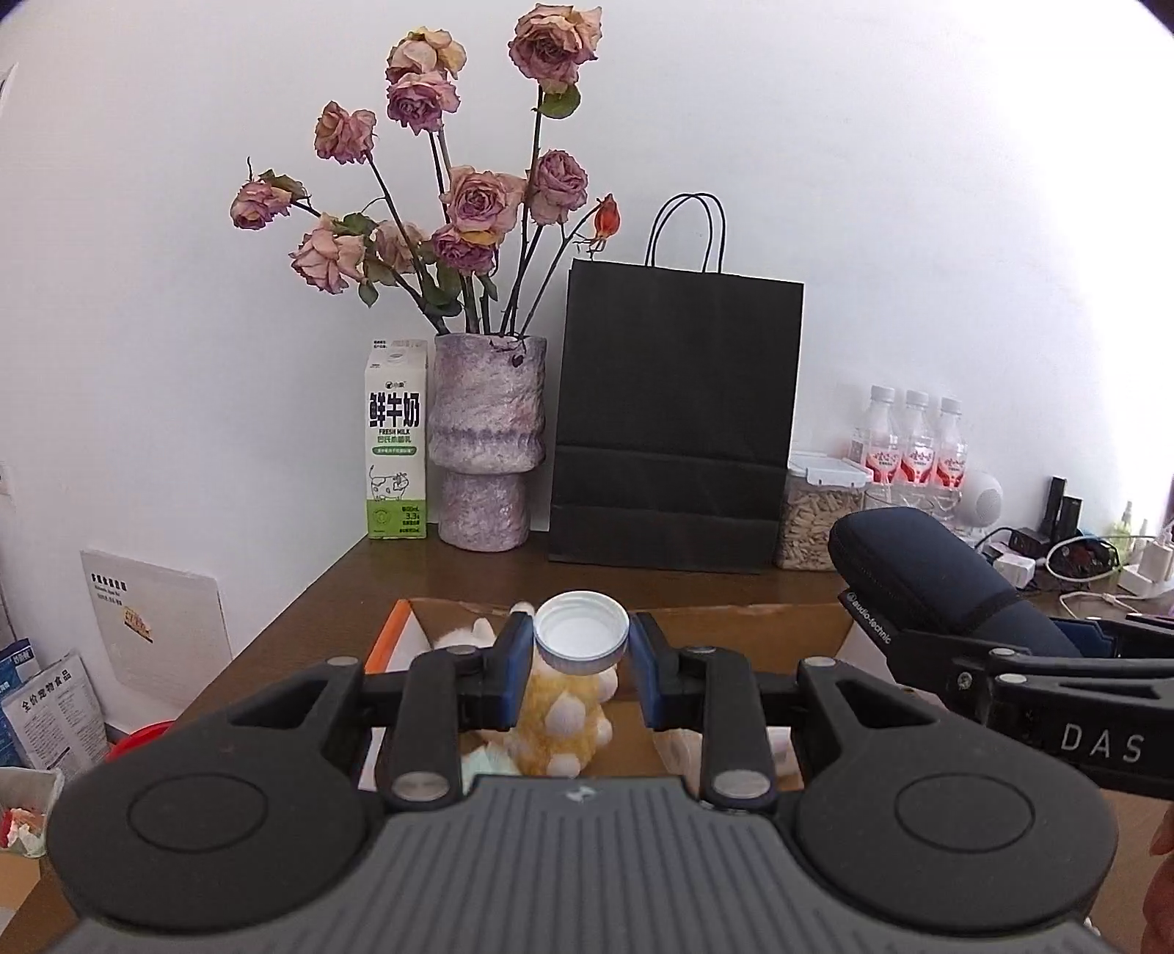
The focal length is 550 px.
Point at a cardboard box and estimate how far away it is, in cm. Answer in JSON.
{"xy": [397, 369], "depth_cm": 58.8}
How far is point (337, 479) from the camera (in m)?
0.72
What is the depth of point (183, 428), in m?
0.71
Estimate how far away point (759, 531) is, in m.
0.59
